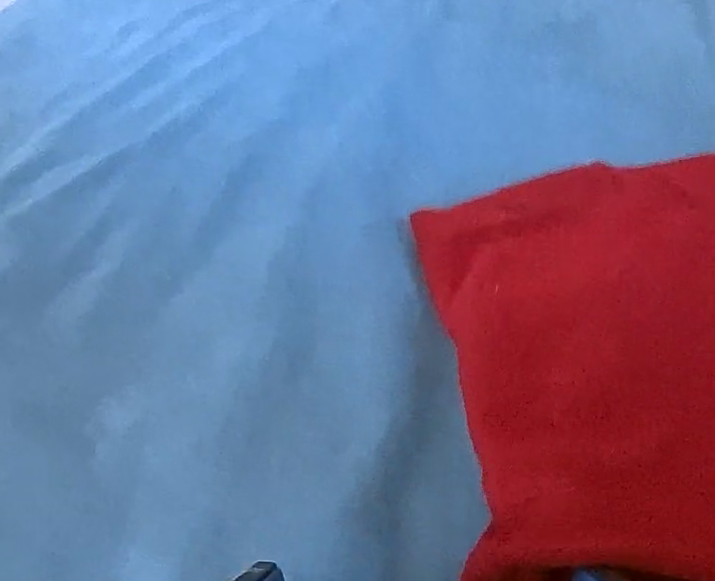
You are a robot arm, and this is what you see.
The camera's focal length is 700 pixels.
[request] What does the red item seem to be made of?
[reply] It seems to be made of soft fabric.
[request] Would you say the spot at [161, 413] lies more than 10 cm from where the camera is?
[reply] yep
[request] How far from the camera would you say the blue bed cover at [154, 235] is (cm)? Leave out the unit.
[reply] 26.9
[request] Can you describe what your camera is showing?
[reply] A piece of red cloth lies on the right over a wrinkled blue fabric surface, with small dark tips, probably of my gripper, at the bottom edge.
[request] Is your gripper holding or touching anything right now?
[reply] One of my fingertips seems to be at the lower edge of the red cloth, but I can't tell whether it is gripping it.
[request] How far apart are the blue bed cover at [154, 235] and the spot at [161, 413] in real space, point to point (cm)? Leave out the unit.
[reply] 9.0
